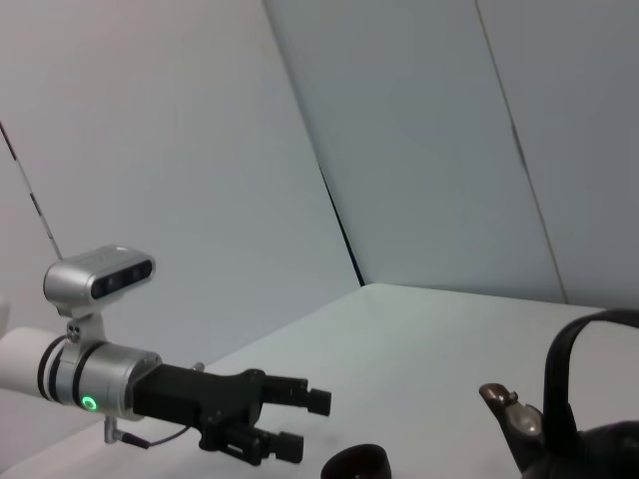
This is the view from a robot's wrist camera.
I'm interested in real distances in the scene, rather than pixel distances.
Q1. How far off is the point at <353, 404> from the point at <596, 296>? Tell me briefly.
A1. It comes to 283 mm.

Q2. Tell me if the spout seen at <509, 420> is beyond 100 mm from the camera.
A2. yes

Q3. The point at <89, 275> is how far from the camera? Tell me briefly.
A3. I'd estimate 446 mm.

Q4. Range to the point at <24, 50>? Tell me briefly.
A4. Maybe 773 mm.

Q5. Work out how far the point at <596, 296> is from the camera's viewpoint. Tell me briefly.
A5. Looks like 648 mm.

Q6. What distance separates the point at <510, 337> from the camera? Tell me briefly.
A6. Around 632 mm.

